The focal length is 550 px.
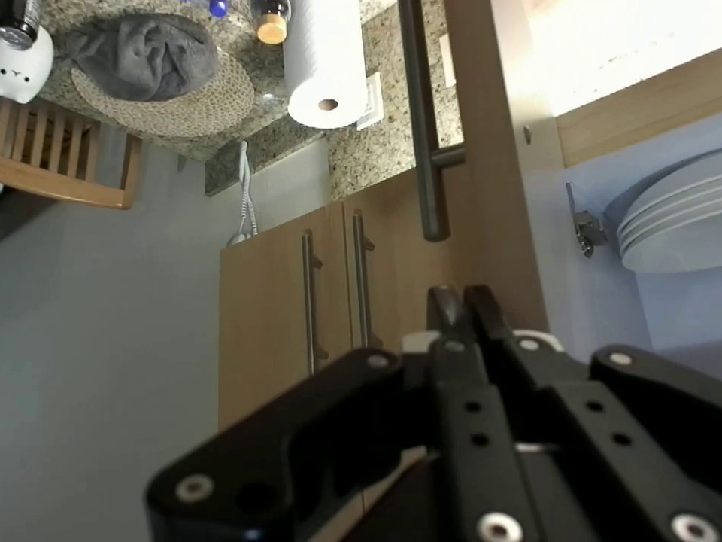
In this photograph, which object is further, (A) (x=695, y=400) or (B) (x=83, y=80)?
(B) (x=83, y=80)

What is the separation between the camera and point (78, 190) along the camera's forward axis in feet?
4.88

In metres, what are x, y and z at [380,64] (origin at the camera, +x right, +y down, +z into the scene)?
(0.042, -0.431, 1.152)

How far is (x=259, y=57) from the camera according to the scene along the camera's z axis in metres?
1.14

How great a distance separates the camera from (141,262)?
1728mm

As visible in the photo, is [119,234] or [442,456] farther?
[119,234]

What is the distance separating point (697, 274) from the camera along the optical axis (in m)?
0.72

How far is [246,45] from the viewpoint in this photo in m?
1.10

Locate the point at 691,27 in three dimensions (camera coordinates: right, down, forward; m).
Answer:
(0.470, -0.347, 0.783)

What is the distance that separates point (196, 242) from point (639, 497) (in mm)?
1555

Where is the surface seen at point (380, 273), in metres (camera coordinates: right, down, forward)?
(0.025, 0.003, 0.693)

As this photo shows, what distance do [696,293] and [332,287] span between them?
1.566 feet

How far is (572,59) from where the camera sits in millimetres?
888

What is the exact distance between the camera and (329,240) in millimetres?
759

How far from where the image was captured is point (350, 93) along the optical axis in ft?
3.35

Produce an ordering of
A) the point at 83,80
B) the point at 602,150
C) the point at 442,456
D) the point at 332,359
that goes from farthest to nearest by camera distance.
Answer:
the point at 83,80 > the point at 332,359 > the point at 602,150 > the point at 442,456

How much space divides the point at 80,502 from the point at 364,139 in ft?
4.68

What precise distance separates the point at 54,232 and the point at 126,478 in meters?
1.11

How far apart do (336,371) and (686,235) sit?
0.62 metres

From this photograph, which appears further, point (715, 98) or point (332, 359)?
point (332, 359)

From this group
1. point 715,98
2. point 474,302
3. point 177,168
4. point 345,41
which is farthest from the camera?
point 177,168

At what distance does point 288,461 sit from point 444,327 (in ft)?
0.20

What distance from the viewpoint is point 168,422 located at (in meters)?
1.49
